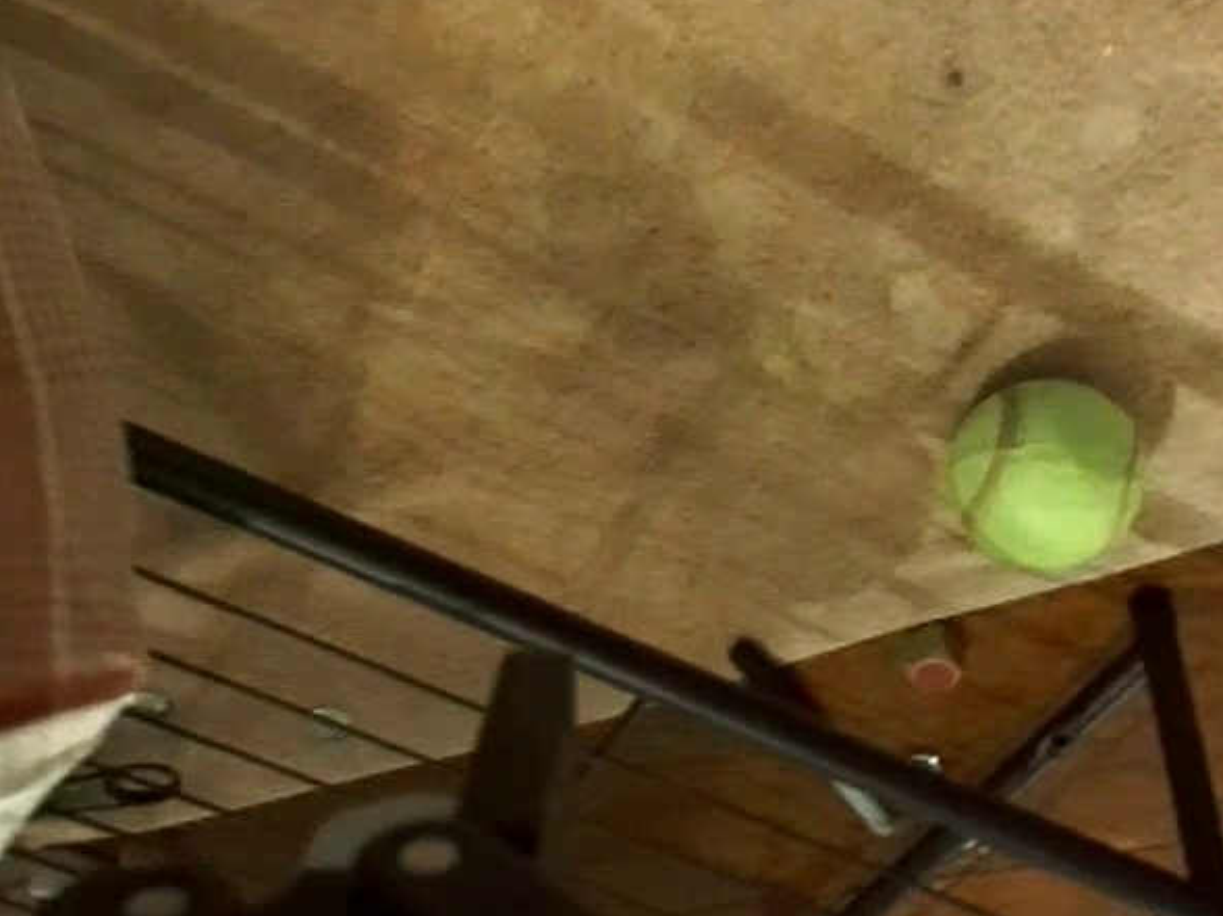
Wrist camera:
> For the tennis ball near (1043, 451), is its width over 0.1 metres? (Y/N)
N
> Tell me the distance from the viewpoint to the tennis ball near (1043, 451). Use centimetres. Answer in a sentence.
Measured from the camera, the tennis ball near (1043, 451) is 47.7 centimetres away.
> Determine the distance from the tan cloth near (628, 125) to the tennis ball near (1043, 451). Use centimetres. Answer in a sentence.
The tan cloth near (628, 125) and the tennis ball near (1043, 451) are 16.4 centimetres apart.
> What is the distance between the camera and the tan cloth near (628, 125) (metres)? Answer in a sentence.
The distance between the lens and the tan cloth near (628, 125) is 0.466 metres.
